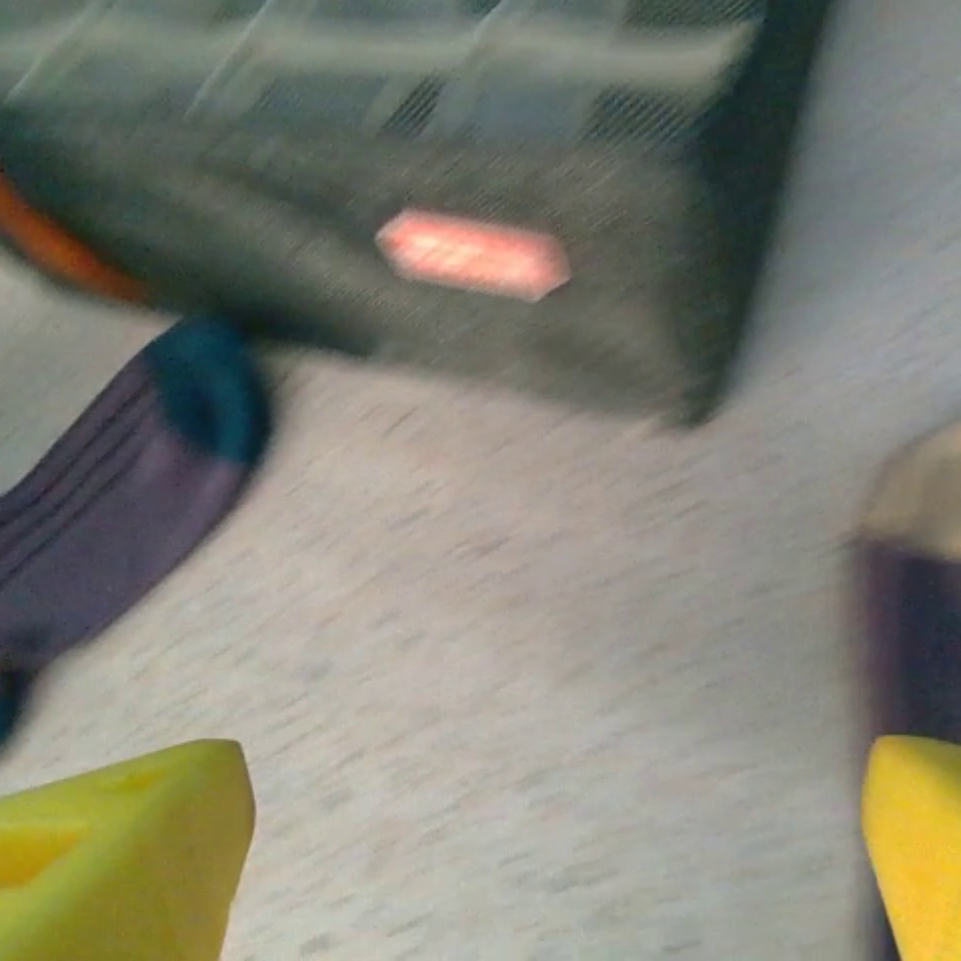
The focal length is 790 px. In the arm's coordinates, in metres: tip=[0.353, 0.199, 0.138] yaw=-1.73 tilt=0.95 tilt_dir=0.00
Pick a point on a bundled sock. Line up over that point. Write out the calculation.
Bundled sock: at (31, 575)
Spot straight below the gripper: (660, 839)
Offset right in the picture ≈ -0.212 m
Offset up in the picture ≈ 0.085 m
Picture right, in the arm's axes = (cos(yaw), sin(yaw)) = (cos(-1.73), sin(-1.73)) = (-0.159, -0.987)
Picture up, in the arm's axes = (-sin(yaw), cos(yaw)) = (0.987, -0.159)
Move = offset right · picture right + offset up · picture up = -0.212 · (-0.159, -0.987) + 0.085 · (0.987, -0.159) = (0.118, 0.196) m
Target = tip + move = (0.353, 0.199) + (0.118, 0.196) = (0.471, 0.395) m
Distance to move = √(0.118² + 0.196²) = 0.229 m
Lined up before moving (within 0.02 m)? 0.229 ≥ 0.02, so no
